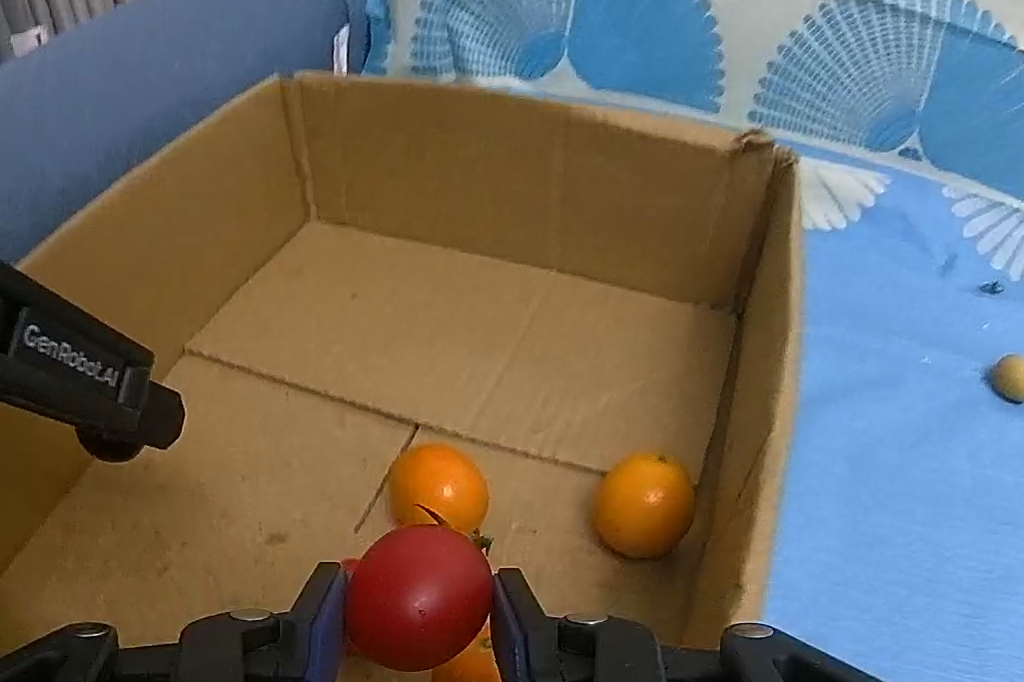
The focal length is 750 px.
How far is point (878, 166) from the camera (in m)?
0.483
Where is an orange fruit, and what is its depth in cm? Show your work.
Location: (647, 496)
Endpoints: (643, 453), (643, 557)
Apparent size = 557 - 453 = 104 px
Real size: about 3.8 cm
Distance = focal length * real size / apparent size = 750 * 3.8 / 104 = 27.4 cm
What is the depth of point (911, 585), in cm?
27.5
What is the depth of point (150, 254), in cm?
33.7
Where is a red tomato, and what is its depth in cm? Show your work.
Location: (420, 595)
Endpoints: (419, 525), (419, 670)
Apparent size = 670 - 525 = 145 px
Real size: about 2.7 cm
Distance = focal length * real size / apparent size = 750 * 2.7 / 145 = 14.0 cm
